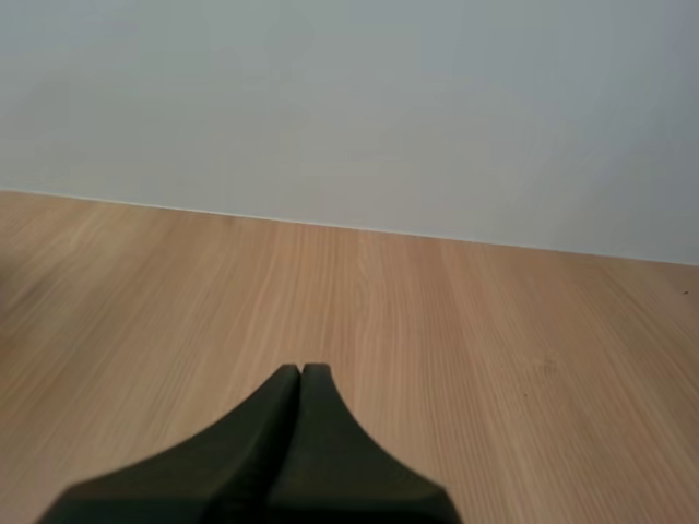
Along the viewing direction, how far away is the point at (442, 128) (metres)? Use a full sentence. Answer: The point at (442, 128) lies at roughly 0.376 metres from the camera.
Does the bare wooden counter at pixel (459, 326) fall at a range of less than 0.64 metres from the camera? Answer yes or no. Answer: Yes.
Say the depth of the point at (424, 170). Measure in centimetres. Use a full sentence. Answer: Relative to the camera, the point at (424, 170) sits at a depth of 40.0 centimetres.
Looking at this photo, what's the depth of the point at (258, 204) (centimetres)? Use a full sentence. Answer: Seen from the camera, the point at (258, 204) lies at a depth of 42.4 centimetres.
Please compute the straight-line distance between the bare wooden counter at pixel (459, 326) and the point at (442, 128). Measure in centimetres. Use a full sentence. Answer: The Euclidean distance from the bare wooden counter at pixel (459, 326) to the point at (442, 128) measures 17.6 centimetres.
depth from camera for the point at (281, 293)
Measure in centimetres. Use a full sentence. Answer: The point at (281, 293) appears at a camera distance of 34.5 centimetres.
